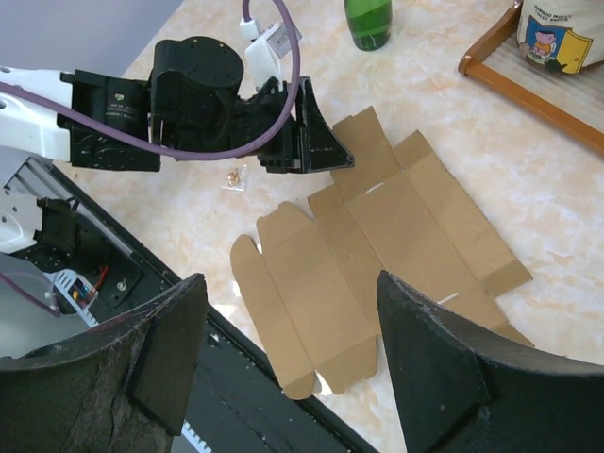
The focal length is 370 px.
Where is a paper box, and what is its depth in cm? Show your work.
Position in the image: (394, 212)
Endpoints: (249, 310), (482, 213)
Span in the image = sqrt((482 - 249)^2 + (310 - 213)^2) = 252 px
Actual span ≈ 33.0 cm
Distance = focal length * actual span / span in the image = 370 * 33.0 / 252 = 48.5 cm
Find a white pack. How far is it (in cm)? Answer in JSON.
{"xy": [561, 32], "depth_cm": 42.0}
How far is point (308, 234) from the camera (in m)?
0.522
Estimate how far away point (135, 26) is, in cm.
76.4
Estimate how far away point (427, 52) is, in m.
0.559
